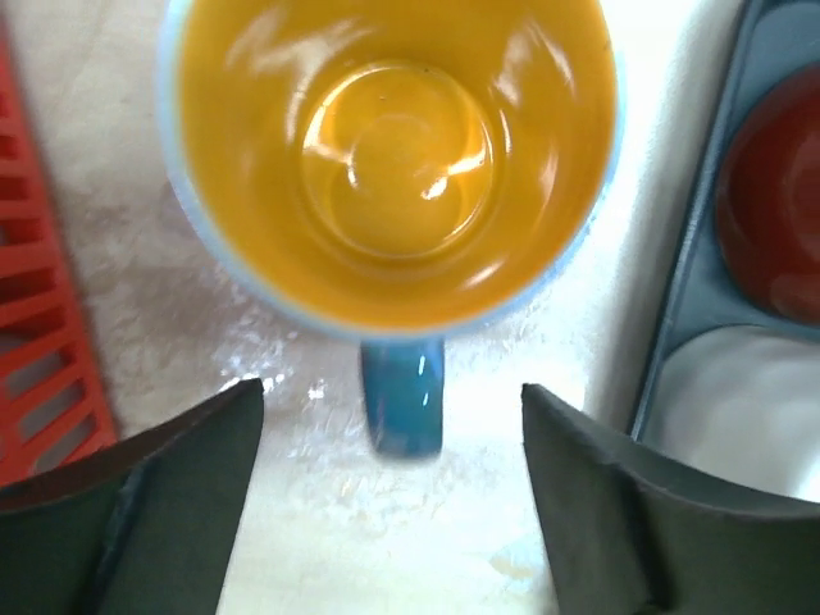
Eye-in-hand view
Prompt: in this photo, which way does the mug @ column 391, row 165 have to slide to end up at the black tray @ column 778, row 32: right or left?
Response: right

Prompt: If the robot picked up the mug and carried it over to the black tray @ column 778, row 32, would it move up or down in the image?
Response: up

